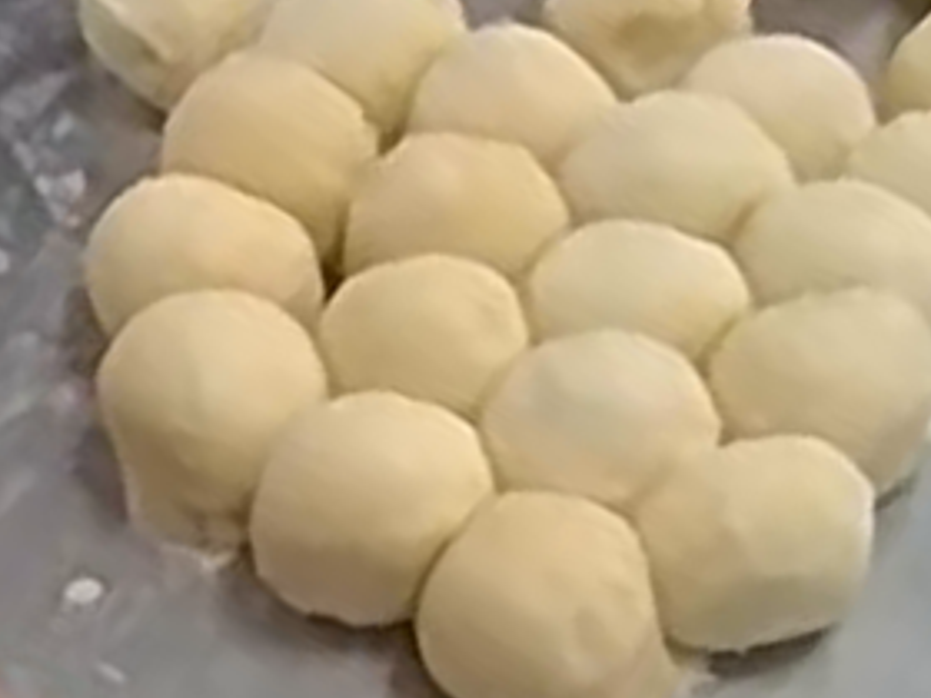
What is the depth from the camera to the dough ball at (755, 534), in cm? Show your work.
Edges: (637, 529), (875, 529)
Real size across the view ≈ 4.4 cm
Apparent size = 875 − 637 = 238 px
Focal length ≈ 2380 px
Depth = focal length × real size / apparent size = 2380 × 4.4 / 238 = 44.0 cm
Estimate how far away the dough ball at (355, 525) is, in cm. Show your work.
Edges: (430, 404), (295, 613)
Real size across the view ≈ 4.6 cm
Apparent size = √((430 − 295)² + (613 − 404)²) = 249 px
Depth = focal length × real size / apparent size = 2380 × 4.6 / 249 = 44.0 cm
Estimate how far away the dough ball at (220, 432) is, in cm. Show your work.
Edges: (210, 289), (210, 550)
Real size across the view ≈ 5.0 cm
Apparent size = 550 − 289 = 261 px
Depth = focal length × real size / apparent size = 2380 × 5.0 / 261 = 45.6 cm
